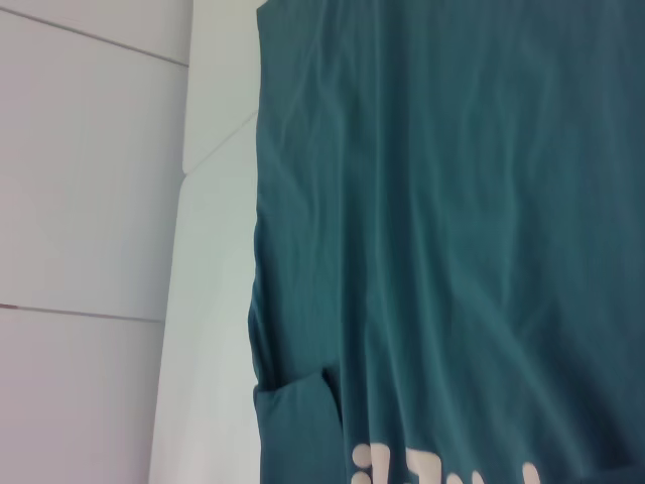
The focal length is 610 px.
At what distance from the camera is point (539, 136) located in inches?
11.76

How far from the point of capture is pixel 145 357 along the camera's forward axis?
0.95 metres

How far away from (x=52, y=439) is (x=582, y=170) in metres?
0.83

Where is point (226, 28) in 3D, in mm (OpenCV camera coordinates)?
(-134, -285, 807)

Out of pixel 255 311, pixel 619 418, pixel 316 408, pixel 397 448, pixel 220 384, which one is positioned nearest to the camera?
pixel 619 418

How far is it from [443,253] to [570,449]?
0.13 metres

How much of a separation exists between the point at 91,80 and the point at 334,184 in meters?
0.63

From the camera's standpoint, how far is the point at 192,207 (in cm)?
84.3

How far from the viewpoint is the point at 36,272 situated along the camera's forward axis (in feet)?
2.89

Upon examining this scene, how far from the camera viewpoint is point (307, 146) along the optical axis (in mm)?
521

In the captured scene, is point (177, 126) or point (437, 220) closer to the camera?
point (437, 220)

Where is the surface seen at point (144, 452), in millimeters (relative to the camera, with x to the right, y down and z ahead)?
(-276, 310, 924)

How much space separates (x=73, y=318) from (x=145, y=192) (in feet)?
0.72

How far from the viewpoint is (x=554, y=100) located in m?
0.29

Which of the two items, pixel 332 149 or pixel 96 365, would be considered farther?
pixel 96 365

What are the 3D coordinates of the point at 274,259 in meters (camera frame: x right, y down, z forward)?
(-0.049, 0.013, 0.547)

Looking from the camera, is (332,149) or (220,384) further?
(220,384)

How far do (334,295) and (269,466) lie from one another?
0.471 feet

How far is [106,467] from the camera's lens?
35.33 inches

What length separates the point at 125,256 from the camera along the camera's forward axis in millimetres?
947

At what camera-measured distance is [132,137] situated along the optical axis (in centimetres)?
96.8

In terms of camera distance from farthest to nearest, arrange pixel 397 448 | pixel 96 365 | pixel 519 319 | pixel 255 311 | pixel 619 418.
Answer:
pixel 96 365 → pixel 255 311 → pixel 397 448 → pixel 519 319 → pixel 619 418

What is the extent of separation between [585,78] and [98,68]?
0.84m
